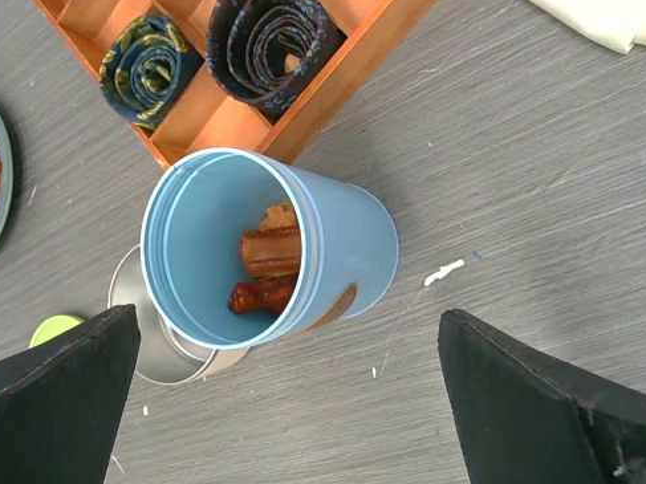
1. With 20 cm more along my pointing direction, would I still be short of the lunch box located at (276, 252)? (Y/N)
N
